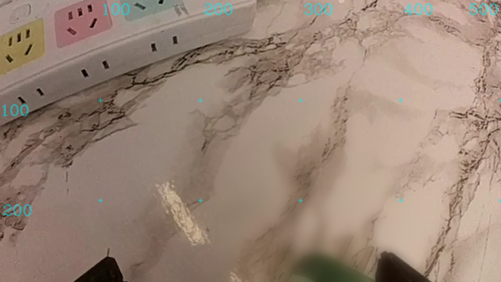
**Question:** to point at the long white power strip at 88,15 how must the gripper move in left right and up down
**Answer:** left: 0.093 m, up: 0.079 m

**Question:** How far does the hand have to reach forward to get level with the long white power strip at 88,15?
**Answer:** about 0.102 m

